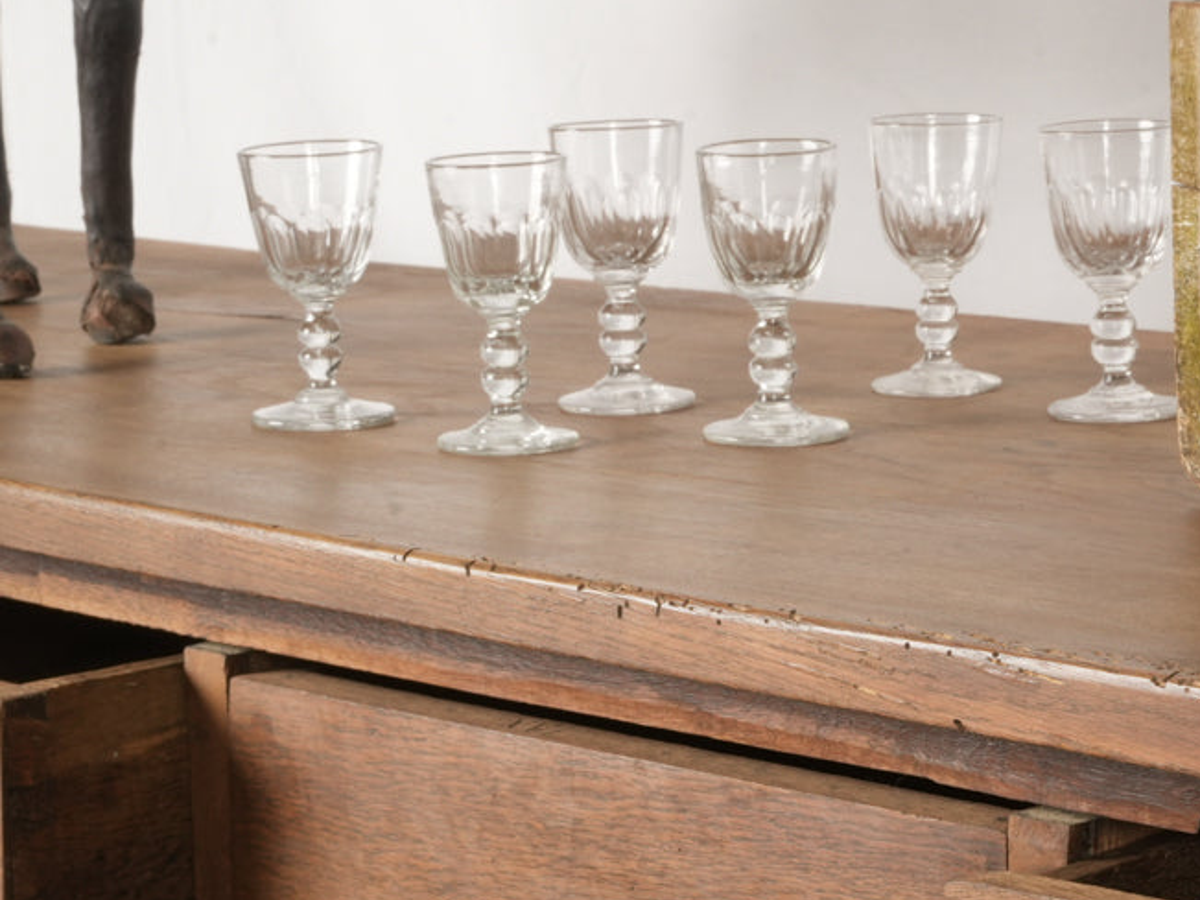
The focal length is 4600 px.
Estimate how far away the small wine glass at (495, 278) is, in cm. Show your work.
Opposite edges: (489, 152), (508, 457)
Real size ≈ 11.8 cm
Apparent size = sqrt((508 - 489)^2 + (457 - 152)^2) = 306 px
Distance from the camera = focal length * real size / apparent size = 4600 * 11.8 / 306 = 177.4 cm
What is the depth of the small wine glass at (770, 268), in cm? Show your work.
Opposite edges: (769, 137), (776, 447)
Real size ≈ 12.0 cm
Apparent size = sqrt((776 - 769)^2 + (447 - 137)^2) = 310 px
Distance from the camera = focal length * real size / apparent size = 4600 * 12.0 / 310 = 178.1 cm
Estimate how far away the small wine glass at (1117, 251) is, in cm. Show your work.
Opposite edges: (1109, 119), (1115, 423)
Real size ≈ 11.9 cm
Apparent size = sqrt((1115 - 1109)^2 + (423 - 119)^2) = 304 px
Distance from the camera = focal length * real size / apparent size = 4600 * 11.9 / 304 = 180.1 cm
